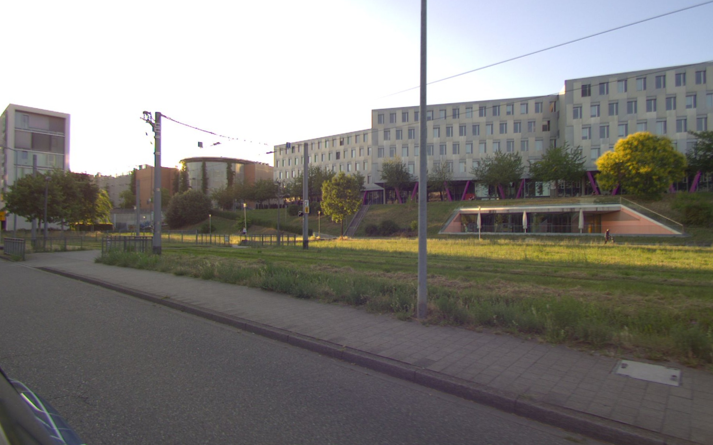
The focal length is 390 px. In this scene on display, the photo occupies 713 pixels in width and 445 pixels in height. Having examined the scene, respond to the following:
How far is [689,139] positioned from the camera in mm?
63052

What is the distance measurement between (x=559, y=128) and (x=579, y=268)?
2937 inches

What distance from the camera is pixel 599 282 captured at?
27.4ft

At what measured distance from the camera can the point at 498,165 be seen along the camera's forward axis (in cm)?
7035

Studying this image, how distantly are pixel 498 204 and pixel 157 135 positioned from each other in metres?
57.8

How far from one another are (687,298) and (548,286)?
2.12 meters

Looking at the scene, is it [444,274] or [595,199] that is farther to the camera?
[595,199]

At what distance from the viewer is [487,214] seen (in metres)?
64.6

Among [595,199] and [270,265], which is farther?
[595,199]

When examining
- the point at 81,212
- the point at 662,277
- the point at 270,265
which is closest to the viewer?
the point at 662,277

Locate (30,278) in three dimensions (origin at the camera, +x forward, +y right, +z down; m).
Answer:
(11.98, -9.86, 1.65)

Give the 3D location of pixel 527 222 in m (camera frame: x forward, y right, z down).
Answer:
(57.00, 24.88, -0.05)

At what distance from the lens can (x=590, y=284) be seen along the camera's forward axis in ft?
25.7

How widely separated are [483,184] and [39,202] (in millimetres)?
63788

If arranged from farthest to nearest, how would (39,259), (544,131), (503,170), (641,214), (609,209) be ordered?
(544,131)
(503,170)
(609,209)
(641,214)
(39,259)

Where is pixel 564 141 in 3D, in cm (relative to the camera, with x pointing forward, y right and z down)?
(6306, 3357, -1264)

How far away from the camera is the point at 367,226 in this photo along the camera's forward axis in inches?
2615

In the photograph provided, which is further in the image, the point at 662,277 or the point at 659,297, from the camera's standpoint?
the point at 662,277

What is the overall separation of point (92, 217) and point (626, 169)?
265 ft

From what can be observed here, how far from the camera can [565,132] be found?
7013 centimetres

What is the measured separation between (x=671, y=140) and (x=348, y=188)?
43.5 m

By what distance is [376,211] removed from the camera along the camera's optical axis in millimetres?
77463

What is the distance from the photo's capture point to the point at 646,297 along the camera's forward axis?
6556 millimetres
